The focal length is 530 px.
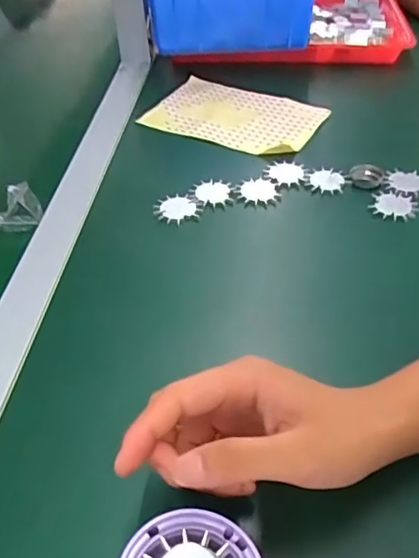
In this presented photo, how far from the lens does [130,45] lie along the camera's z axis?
0.727 meters

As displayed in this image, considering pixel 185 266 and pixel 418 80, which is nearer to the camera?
pixel 185 266

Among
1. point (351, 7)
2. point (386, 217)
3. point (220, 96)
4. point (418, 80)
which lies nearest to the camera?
point (386, 217)

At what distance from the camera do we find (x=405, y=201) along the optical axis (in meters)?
0.501

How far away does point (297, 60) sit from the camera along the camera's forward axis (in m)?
0.708

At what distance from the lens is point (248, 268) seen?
530mm

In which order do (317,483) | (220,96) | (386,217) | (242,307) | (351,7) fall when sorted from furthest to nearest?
(351,7) > (220,96) > (242,307) > (386,217) > (317,483)

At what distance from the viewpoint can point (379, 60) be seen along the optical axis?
72.2 centimetres

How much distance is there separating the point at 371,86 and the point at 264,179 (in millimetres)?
313

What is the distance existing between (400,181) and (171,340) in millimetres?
280

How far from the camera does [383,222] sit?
0.489m

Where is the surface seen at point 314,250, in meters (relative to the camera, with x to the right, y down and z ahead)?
(0.101, -0.026, 0.511)

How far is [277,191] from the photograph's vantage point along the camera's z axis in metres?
0.515

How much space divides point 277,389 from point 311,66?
1.877 feet

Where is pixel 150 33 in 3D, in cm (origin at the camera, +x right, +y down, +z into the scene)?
(-7.4, -30.2, 70.9)

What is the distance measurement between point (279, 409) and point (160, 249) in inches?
11.73

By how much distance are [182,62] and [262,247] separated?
1.042 feet

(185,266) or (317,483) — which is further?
(185,266)

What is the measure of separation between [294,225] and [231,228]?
0.194ft

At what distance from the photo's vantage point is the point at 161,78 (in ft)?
2.372

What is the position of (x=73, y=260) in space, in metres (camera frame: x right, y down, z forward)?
(-0.132, -0.017, 0.520)

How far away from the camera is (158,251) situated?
0.528 metres

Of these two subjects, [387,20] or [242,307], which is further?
[387,20]
